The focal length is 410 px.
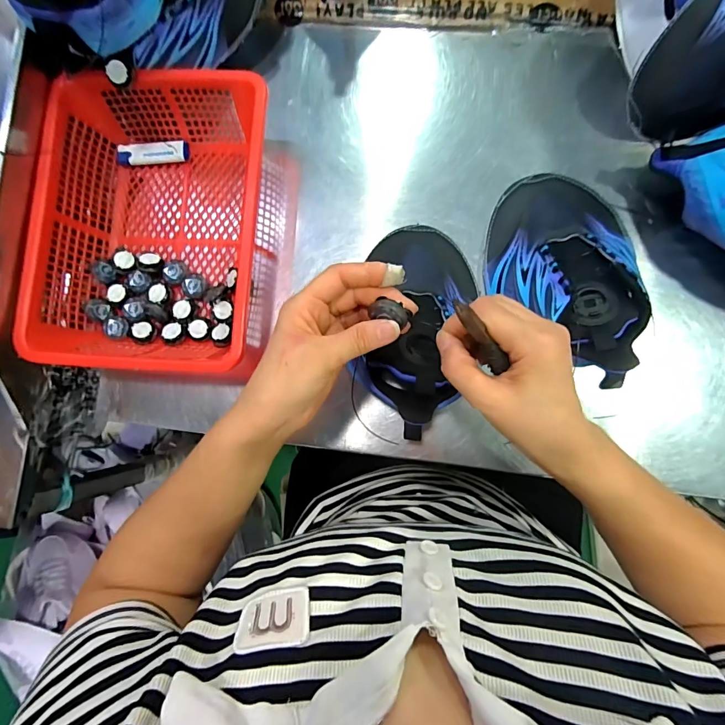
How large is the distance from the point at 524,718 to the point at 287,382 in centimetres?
20.5

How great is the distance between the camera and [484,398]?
0.259 m

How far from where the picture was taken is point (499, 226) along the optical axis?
43.9 cm

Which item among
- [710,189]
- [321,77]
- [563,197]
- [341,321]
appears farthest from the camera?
[321,77]

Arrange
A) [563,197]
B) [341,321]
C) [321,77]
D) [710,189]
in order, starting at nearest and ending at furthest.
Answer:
[341,321] < [710,189] < [563,197] < [321,77]

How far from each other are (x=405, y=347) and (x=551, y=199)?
0.244 m

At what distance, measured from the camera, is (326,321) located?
0.301 metres

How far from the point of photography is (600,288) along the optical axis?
1.216 feet

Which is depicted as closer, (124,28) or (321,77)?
(124,28)

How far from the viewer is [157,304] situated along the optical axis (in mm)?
451

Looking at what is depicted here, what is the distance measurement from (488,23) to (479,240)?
0.831 ft

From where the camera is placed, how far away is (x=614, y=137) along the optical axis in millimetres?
454

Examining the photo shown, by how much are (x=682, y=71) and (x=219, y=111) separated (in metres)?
0.463

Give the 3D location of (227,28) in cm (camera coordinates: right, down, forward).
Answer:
(-14.6, -36.2, 44.6)

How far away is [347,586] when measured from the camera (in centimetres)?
23.7

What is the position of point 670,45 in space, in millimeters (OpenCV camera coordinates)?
(283, -292, 378)

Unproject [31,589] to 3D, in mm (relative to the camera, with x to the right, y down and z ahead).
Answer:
(-612, 419, 759)

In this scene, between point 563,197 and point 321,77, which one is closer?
point 563,197

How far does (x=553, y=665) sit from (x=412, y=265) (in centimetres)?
34.4

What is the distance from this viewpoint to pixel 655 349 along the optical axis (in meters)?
0.440

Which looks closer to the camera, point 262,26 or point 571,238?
point 571,238

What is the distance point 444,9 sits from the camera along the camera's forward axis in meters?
0.469

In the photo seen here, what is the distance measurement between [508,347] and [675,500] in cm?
16.3
